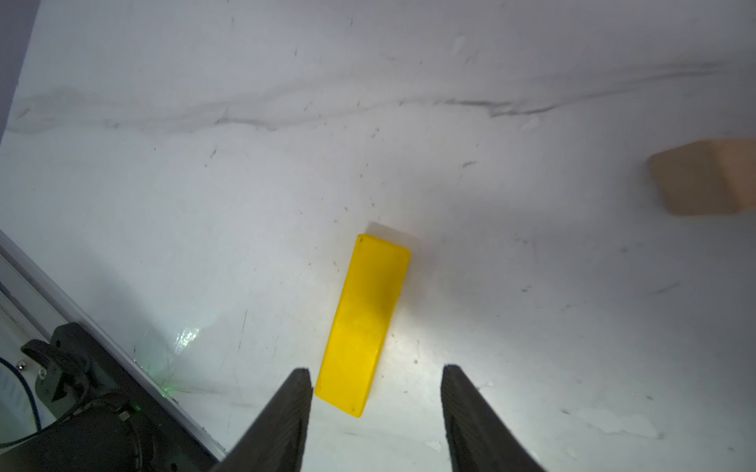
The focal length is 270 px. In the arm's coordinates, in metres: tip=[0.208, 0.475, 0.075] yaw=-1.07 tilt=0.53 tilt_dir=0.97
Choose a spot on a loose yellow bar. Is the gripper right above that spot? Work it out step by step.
Loose yellow bar: at (364, 322)
Where the gripper would land: (403, 324)
Error right in the image ≈ -0.020 m
Error up in the image ≈ 0.004 m
Image right, in the arm's axes = (cos(yaw), sin(yaw)) = (cos(-1.07), sin(-1.07)) = (0.480, -0.877)
Image up, in the arm's axes = (-sin(yaw), cos(yaw)) = (0.877, 0.480)
Move = error right × image right + error up × image up = -0.020 × (0.480, -0.877) + 0.004 × (0.877, 0.480) = (-0.006, 0.019) m
New position = tip + move = (0.208, 0.475) + (-0.006, 0.019) = (0.202, 0.494) m
Length of the move = √((-0.006)² + 0.019²) = 0.01992 m
Lined up (within 0.02 m)? 0.01992 < 0.02, so yes
